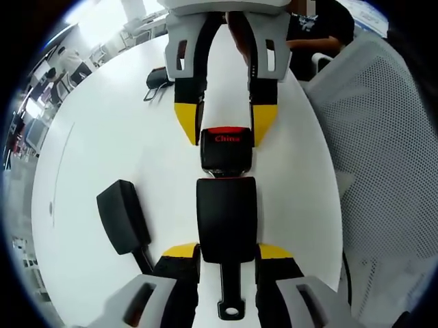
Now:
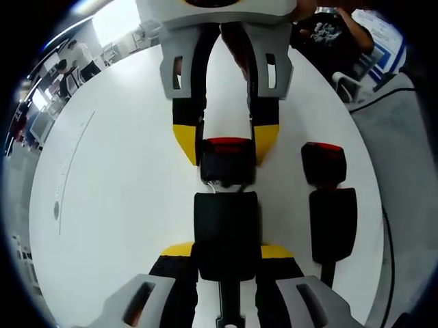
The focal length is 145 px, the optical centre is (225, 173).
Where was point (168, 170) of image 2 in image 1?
[106, 163]
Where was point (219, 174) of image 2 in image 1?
moved
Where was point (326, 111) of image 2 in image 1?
hidden
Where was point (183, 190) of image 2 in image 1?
[112, 178]
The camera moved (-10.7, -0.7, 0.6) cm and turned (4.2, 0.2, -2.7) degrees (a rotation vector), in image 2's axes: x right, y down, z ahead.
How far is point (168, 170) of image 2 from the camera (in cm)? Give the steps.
In image 1: (106, 163)
Lens distortion: too large to triangulate
Depth by eye ~ 15.1 cm
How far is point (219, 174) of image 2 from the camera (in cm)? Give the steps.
In image 1: it moved, so can't triangulate
Depth by eye ~ 12.4 cm
